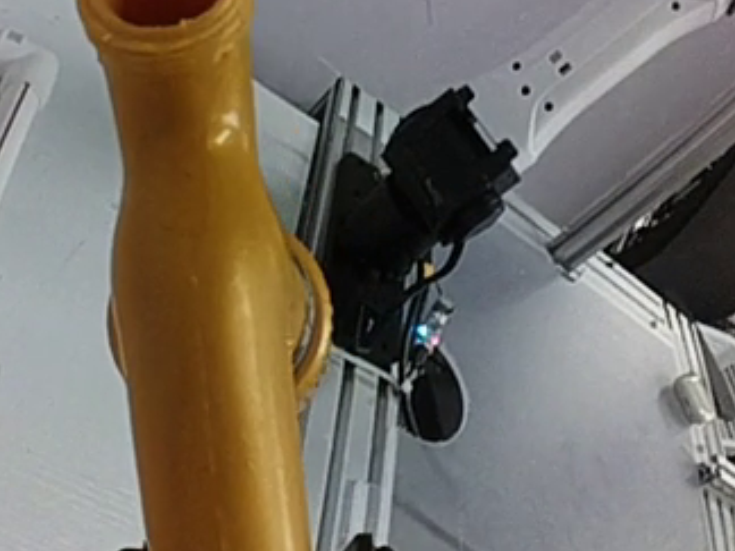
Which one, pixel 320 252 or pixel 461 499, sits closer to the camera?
pixel 461 499

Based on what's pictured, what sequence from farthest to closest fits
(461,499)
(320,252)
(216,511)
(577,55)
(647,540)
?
(647,540), (320,252), (461,499), (577,55), (216,511)

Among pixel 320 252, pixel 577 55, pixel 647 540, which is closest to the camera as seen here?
pixel 577 55

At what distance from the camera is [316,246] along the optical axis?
22.70 inches

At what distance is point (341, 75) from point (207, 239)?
0.643m

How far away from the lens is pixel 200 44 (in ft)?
0.255

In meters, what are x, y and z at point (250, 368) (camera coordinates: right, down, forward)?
(-0.012, 0.010, 0.083)

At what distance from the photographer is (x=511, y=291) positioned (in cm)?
73.5

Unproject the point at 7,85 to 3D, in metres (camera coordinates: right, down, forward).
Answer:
(-0.236, -0.123, 0.458)

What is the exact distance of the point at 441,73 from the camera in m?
0.693

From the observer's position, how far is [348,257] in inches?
22.70

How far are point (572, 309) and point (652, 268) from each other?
0.664 meters

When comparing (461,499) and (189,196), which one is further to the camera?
(461,499)

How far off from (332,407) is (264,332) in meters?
0.426

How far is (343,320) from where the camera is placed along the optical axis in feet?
1.769

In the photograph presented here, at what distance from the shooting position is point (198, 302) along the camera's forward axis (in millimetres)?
81

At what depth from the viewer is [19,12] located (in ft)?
1.711

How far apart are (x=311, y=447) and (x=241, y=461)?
15.92 inches

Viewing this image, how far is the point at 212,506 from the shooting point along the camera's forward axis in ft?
0.256

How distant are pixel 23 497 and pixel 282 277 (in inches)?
12.52

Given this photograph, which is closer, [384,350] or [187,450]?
[187,450]

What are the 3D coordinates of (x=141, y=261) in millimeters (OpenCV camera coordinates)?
(-25, -1, 82)

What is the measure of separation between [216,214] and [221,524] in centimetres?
3.4
